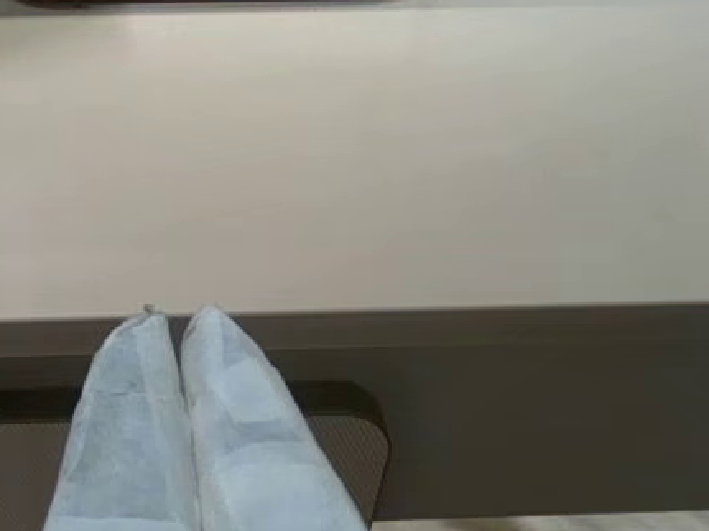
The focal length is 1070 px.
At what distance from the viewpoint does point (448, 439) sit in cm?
36.2

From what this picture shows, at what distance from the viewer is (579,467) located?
15.18 inches

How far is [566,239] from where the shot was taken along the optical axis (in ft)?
1.189

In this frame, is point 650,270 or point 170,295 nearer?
point 170,295

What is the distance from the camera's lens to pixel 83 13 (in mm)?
463

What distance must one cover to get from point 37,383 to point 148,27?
202 mm

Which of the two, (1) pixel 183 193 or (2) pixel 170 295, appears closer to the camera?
(2) pixel 170 295

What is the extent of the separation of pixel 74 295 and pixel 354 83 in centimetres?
17.2

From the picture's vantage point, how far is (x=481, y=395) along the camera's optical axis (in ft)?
1.153

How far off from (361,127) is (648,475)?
0.519 ft

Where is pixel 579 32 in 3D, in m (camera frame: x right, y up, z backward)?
(0.089, 0.095, -0.497)

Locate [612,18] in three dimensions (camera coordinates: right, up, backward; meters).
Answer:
(0.104, 0.102, -0.510)

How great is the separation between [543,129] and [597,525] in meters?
0.342

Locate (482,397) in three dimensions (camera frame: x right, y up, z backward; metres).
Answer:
(0.039, -0.042, -0.351)

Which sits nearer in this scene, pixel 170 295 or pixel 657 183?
pixel 170 295

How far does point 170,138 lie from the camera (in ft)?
1.263

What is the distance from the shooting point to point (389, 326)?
32.2 centimetres

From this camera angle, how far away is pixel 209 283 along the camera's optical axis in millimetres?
318

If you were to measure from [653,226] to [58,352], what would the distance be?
0.636ft

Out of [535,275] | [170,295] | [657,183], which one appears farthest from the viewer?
[657,183]

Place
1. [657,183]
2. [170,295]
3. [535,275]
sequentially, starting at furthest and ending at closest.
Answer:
[657,183]
[535,275]
[170,295]

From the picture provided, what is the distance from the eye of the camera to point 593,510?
40.2 centimetres

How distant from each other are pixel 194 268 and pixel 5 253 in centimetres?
5.8
